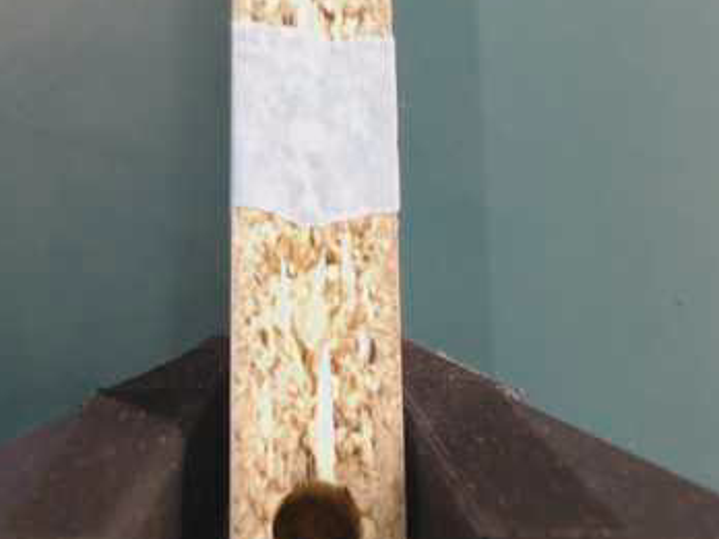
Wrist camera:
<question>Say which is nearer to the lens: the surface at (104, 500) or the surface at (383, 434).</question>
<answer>the surface at (104, 500)</answer>
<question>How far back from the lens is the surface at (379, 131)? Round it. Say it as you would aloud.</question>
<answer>fourteen centimetres</answer>
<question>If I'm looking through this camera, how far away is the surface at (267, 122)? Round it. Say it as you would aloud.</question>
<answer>fourteen centimetres</answer>
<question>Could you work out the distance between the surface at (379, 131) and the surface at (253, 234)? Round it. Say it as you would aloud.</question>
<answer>two centimetres</answer>
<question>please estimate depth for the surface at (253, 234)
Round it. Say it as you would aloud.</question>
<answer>thirteen centimetres</answer>
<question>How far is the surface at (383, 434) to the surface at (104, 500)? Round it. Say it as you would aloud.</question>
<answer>four centimetres</answer>
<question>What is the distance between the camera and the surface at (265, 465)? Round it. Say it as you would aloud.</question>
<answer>twelve centimetres</answer>
